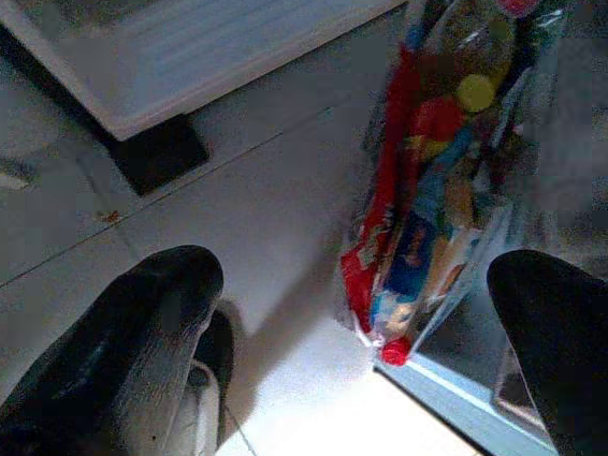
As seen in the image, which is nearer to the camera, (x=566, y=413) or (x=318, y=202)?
(x=566, y=413)

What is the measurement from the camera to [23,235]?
599 millimetres

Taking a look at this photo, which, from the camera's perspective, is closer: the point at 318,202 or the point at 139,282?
the point at 139,282

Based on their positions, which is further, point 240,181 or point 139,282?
point 240,181

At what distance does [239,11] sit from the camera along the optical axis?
22.77 inches

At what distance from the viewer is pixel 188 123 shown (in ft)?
2.050

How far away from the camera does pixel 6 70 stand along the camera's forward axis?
44.4 cm

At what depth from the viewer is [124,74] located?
0.547m

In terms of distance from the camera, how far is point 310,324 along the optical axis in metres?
0.647

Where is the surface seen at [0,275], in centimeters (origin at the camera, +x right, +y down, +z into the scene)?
(-40.7, 6.3, 59.6)

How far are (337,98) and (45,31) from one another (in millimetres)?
388

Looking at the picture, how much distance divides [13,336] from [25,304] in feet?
0.147

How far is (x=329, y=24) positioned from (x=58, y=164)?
1.425 ft

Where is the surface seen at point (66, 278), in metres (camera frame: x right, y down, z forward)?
(-0.328, 0.070, 0.609)

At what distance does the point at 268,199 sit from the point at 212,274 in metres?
0.555

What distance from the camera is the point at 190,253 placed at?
94 mm

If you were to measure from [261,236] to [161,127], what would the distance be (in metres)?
0.210

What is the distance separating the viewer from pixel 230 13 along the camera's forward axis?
0.574 m

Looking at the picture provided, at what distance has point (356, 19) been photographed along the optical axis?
0.660 m

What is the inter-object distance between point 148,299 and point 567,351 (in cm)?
7.2

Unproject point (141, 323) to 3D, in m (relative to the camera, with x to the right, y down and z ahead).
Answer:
(-0.025, 0.015, 0.067)
